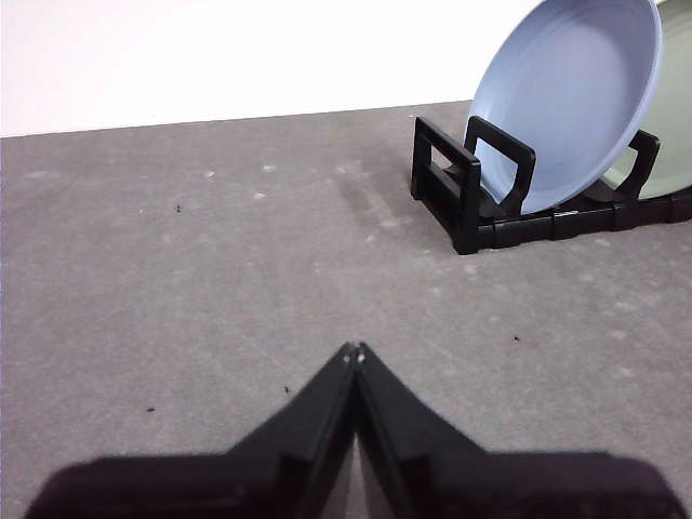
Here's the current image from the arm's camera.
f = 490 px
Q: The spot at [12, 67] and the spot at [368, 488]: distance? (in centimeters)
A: 72.4 cm
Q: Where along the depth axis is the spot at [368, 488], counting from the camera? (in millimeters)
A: 105 mm
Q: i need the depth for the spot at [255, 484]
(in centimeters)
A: 5.3 cm
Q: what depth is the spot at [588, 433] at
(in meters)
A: 0.250 m
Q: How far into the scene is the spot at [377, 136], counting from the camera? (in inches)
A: 25.1 in
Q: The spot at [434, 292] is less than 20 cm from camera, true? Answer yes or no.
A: No
